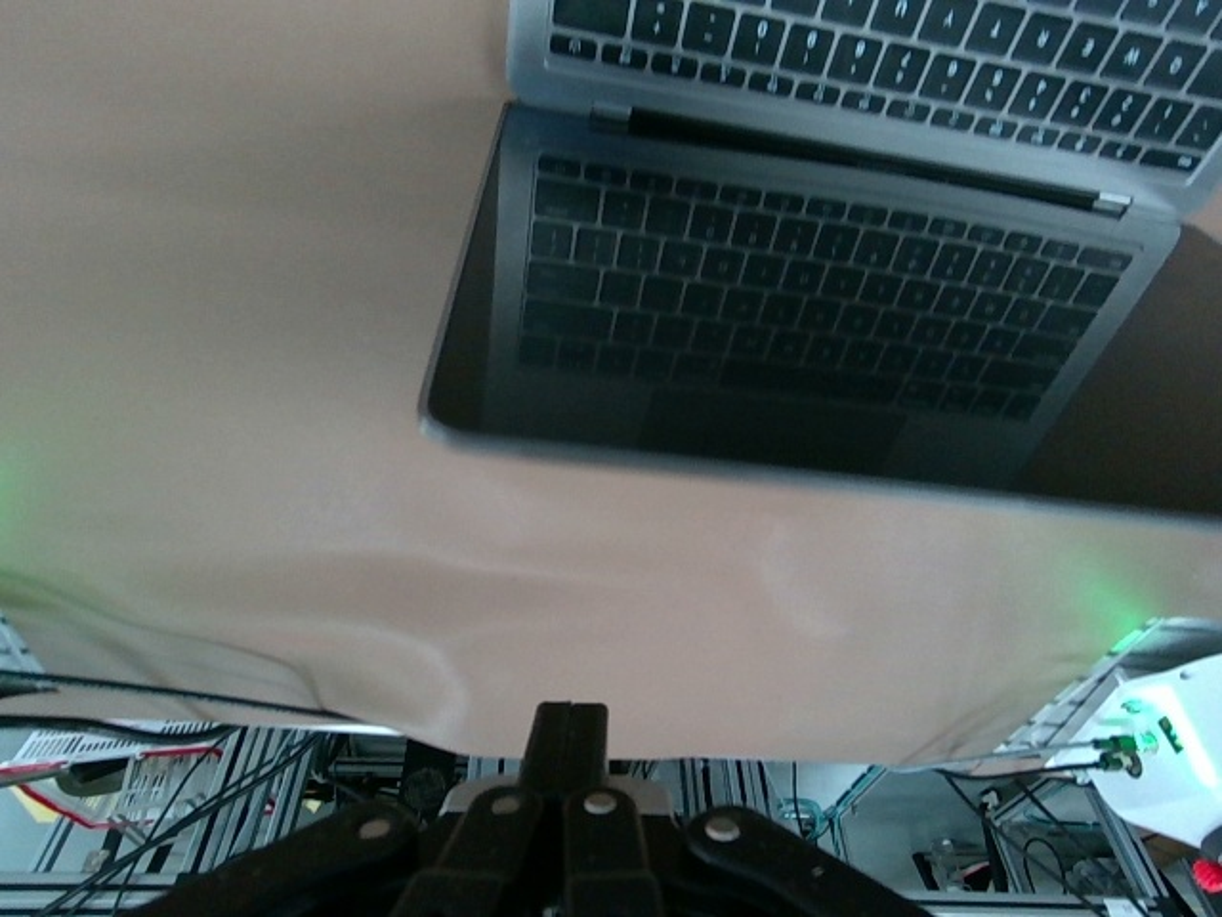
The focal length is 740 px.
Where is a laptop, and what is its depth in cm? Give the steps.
Location: (833, 239)
Edges: (466, 245), (1173, 245)
Size in pixels = 1173 − 466 = 707 px
Physical size ≈ 32.1 cm
Depth = focal length × physical size / size in pixels = 740 × 32.1 / 707 = 33.6 cm
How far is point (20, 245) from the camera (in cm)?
31.8
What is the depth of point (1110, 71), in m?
0.28
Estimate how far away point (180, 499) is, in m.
0.43
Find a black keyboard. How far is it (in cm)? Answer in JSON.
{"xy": [1093, 77], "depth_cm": 28.3}
